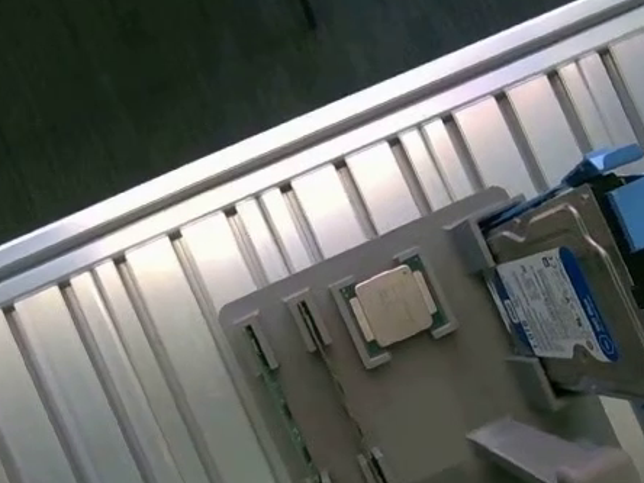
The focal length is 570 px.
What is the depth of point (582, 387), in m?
0.305
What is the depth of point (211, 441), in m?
0.374
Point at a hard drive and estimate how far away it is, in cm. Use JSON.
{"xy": [595, 302], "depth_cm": 25.7}
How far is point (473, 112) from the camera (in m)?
0.387
